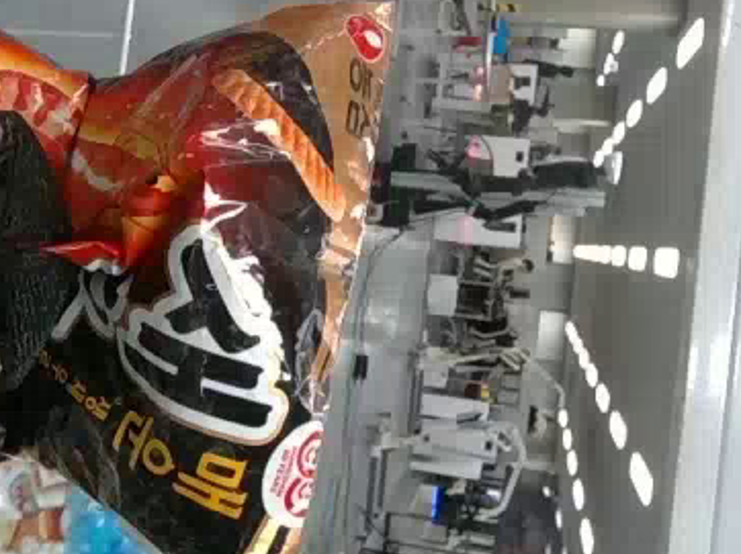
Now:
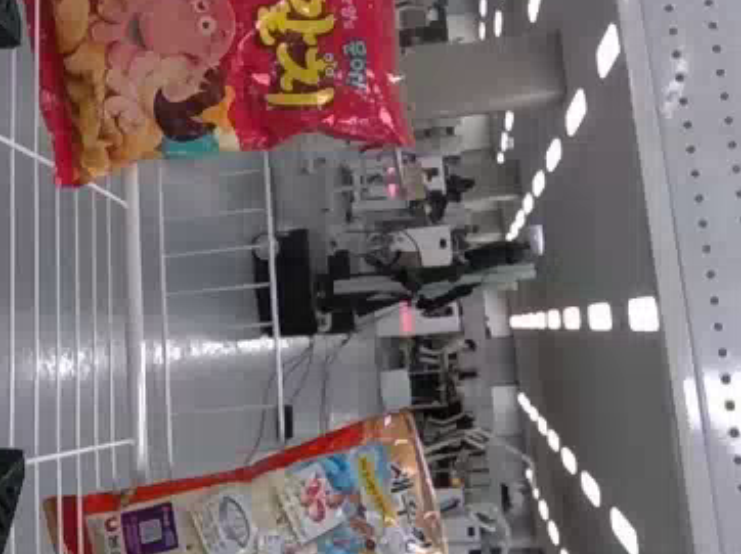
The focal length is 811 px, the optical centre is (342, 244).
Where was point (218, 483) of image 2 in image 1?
out of view
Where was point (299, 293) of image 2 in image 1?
hidden
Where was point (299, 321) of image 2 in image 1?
hidden
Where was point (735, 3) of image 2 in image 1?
out of view
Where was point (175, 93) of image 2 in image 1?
out of view
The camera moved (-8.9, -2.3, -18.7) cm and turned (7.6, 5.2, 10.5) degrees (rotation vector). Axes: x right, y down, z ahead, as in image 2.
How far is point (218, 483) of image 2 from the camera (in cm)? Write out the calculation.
Same point in image 1: out of view, so can't triangulate
Estimated depth ≈ 46.2 cm
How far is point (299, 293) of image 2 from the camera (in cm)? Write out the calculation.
Same point in image 1: hidden, so can't triangulate
Estimated depth ≈ 429.2 cm
